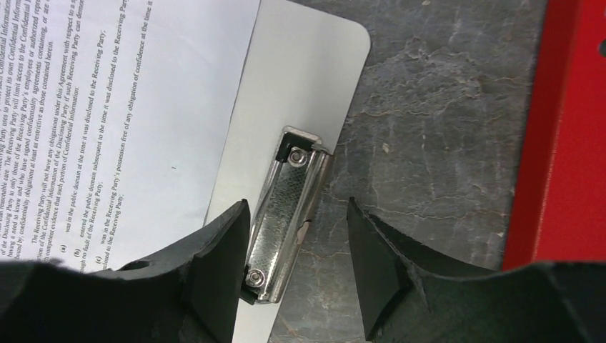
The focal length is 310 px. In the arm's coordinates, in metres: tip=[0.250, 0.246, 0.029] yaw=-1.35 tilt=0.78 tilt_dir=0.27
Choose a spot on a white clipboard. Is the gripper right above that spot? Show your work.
White clipboard: at (310, 46)
Spot straight below the gripper: (299, 201)
Offset right in the picture ≈ 0.006 m
Offset up in the picture ≈ 0.080 m
Picture right, in the arm's axes = (cos(yaw), sin(yaw)) = (cos(-1.35), sin(-1.35)) = (0.219, -0.976)
Picture up, in the arm's axes = (-sin(yaw), cos(yaw)) = (0.976, 0.219)
Move = offset right × picture right + offset up × picture up = 0.006 × (0.219, -0.976) + 0.080 × (0.976, 0.219) = (0.079, 0.012) m
Target = tip + move = (0.250, 0.246) + (0.079, 0.012) = (0.329, 0.258) m
Distance to move = √(0.079² + 0.012²) = 0.080 m
Lined up (within 0.02 m)? 0.080 ≥ 0.02, so no
